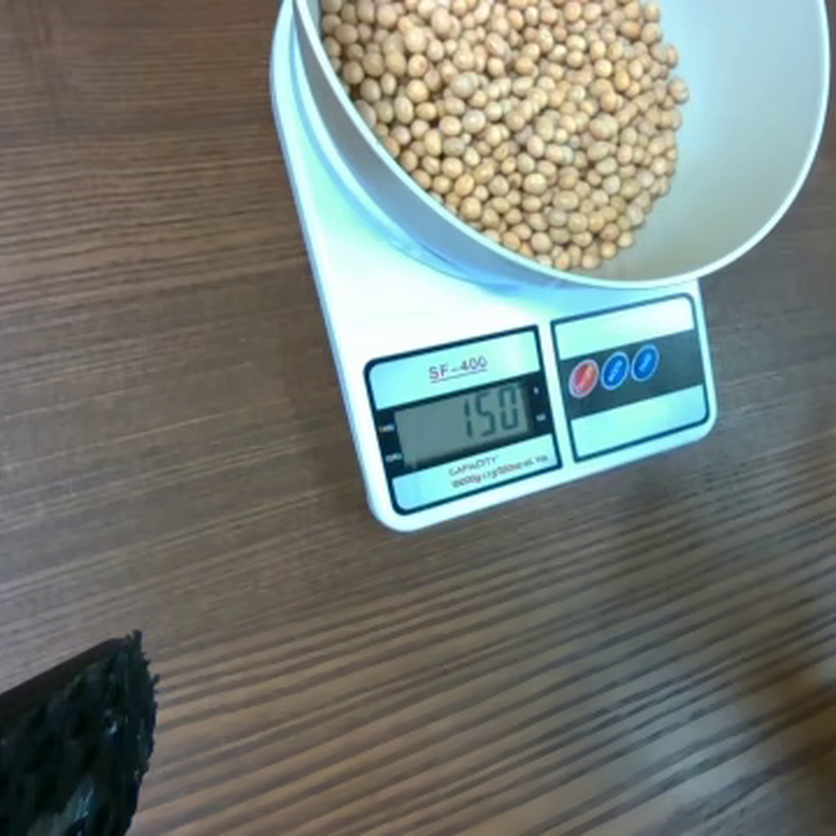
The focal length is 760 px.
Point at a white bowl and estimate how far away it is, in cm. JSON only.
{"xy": [753, 42], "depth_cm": 25.6}
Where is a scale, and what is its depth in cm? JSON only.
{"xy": [525, 384], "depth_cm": 28.0}
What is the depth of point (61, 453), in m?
0.236
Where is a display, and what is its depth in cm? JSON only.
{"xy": [458, 426], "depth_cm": 27.0}
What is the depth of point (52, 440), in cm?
23.5
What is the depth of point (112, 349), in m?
0.244
